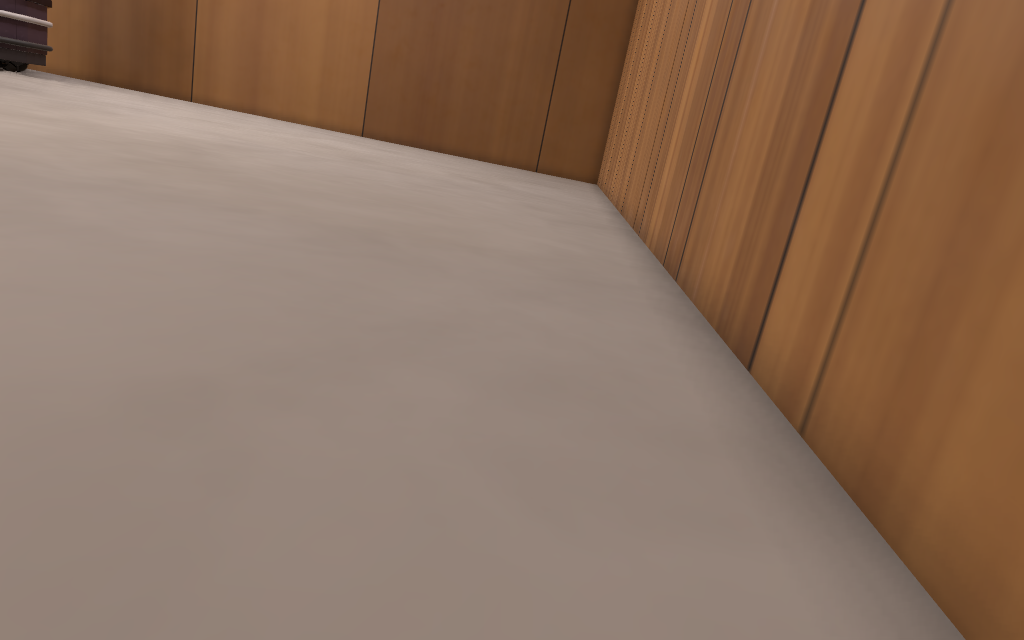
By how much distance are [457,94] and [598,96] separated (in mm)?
536

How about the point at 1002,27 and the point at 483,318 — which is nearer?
the point at 1002,27

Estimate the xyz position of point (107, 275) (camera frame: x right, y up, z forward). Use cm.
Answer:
(-20.1, 2.2, 32.0)

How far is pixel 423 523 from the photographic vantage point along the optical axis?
0.569 ft

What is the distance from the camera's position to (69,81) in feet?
7.346

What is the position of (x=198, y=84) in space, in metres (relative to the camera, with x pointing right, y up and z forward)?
(-1.235, 0.928, 2.546)

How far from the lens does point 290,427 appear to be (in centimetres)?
20.9

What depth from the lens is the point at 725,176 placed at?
53.0 cm

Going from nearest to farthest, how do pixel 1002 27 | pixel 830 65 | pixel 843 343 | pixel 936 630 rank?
pixel 936 630
pixel 1002 27
pixel 843 343
pixel 830 65

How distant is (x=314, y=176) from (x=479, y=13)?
1.758 metres

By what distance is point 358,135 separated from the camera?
2541mm

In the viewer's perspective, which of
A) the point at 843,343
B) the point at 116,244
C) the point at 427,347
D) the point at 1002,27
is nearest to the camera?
the point at 1002,27

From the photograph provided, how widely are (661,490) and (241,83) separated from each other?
108.16 inches

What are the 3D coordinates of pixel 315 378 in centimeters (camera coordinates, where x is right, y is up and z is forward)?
(-7.6, -2.3, 25.0)

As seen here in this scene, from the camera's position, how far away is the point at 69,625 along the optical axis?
0.397 feet

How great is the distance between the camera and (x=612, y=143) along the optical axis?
82.45 inches

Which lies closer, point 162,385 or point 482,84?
point 162,385

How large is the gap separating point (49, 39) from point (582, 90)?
6.922 feet

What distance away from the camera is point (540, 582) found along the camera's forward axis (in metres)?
0.159

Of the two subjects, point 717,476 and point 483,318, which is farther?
point 483,318

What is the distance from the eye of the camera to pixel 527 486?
20.3 centimetres

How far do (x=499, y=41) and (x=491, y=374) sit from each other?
2370mm

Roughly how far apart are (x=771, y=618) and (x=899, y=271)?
144mm
